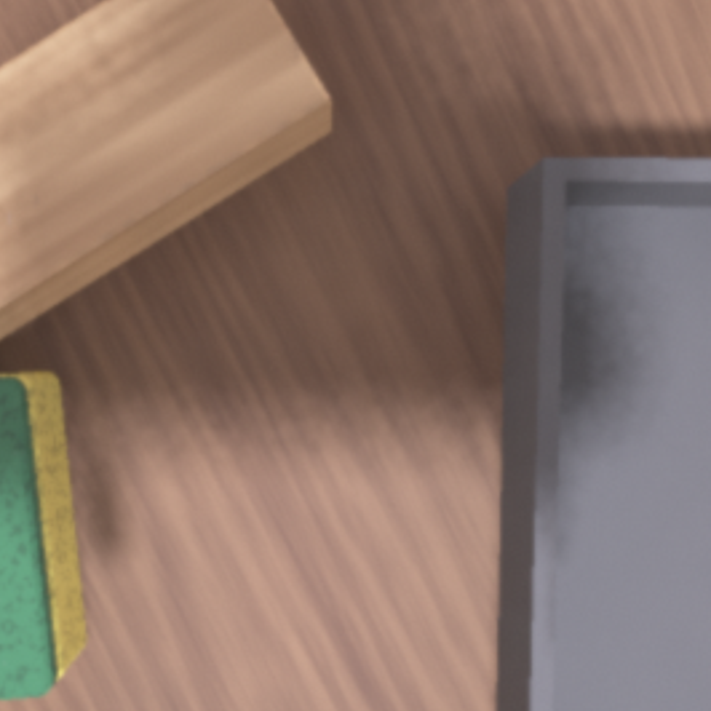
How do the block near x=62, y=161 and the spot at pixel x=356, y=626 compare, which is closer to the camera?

block near x=62, y=161

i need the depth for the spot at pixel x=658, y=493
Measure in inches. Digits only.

7.7

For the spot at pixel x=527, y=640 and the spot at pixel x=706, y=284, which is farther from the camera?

spot at pixel x=706, y=284

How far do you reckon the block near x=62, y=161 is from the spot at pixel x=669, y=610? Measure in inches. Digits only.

6.1

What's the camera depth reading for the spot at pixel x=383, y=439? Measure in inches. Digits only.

7.8

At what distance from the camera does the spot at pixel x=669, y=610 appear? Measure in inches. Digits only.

7.7

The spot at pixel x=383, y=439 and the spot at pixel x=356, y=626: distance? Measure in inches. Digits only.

1.6

